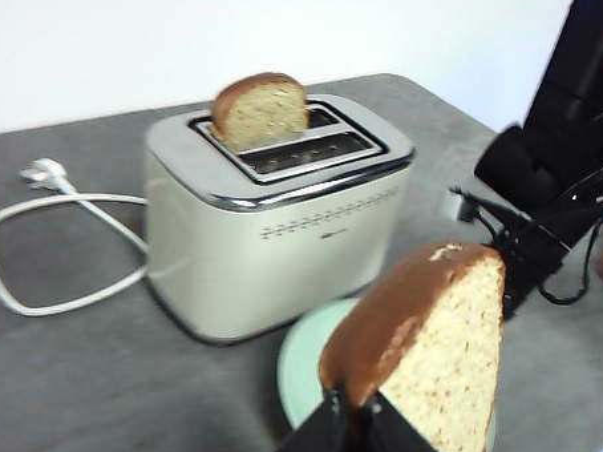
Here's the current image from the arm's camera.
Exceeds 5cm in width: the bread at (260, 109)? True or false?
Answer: true
